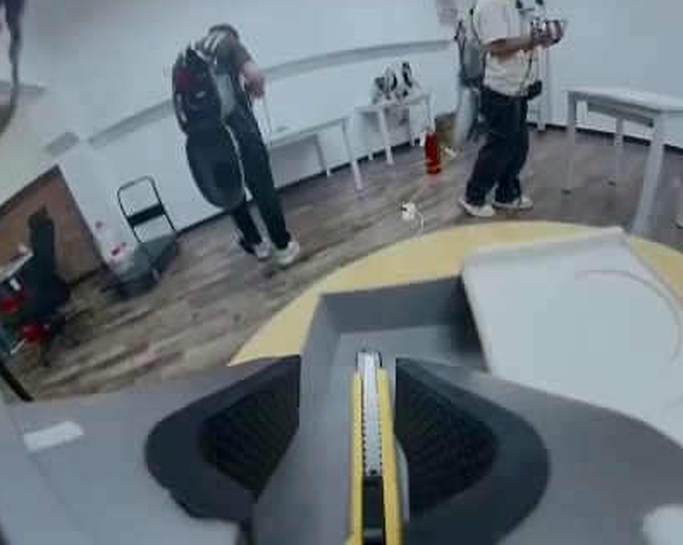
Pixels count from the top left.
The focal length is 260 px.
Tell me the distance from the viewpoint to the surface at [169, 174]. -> 239 cm
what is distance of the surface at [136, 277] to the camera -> 181 cm
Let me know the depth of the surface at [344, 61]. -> 235 cm
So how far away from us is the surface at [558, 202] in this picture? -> 133 cm
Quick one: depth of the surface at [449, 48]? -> 256 cm
